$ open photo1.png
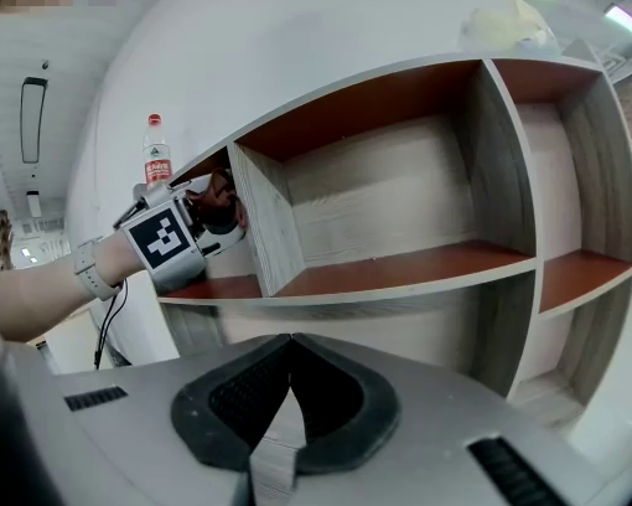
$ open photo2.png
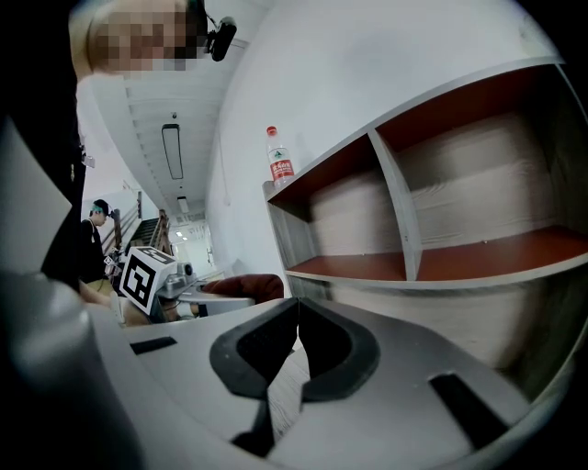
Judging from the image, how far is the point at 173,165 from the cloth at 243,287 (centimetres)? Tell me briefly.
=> Somewhere around 276.0 cm.
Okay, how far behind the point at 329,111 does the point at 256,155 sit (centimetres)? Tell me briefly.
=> Just about 36.1 cm.
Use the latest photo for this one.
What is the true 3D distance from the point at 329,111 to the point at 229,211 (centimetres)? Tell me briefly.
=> About 124.0 cm apart.
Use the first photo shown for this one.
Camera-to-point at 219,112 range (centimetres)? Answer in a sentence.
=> That's 32.6 cm.
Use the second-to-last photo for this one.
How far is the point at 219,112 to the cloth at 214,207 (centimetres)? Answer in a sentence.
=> It's about 32.2 cm.
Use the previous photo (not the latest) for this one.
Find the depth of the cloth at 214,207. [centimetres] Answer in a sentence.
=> I'd estimate 18.8 cm.
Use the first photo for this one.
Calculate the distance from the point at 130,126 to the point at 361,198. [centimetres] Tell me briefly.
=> Looks like 94.9 cm.
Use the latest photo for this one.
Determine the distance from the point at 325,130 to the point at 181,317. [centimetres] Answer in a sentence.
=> It's about 49.4 cm.
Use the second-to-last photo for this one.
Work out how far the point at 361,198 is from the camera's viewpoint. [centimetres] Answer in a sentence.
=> The camera is 29.7 cm from the point at 361,198.
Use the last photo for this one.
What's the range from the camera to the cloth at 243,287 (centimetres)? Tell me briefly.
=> 17.5 cm.
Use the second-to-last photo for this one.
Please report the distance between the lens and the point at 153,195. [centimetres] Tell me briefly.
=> Depth: 15.4 cm.
